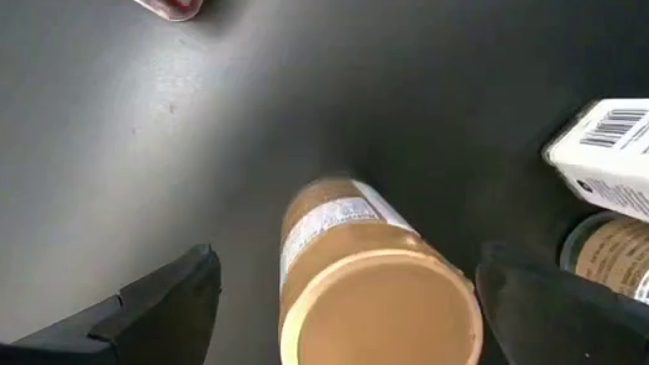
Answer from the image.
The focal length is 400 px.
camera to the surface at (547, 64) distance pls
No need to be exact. 22 cm
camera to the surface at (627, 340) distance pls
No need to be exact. 6 cm
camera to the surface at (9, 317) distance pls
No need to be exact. 21 cm
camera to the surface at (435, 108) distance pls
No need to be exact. 21 cm
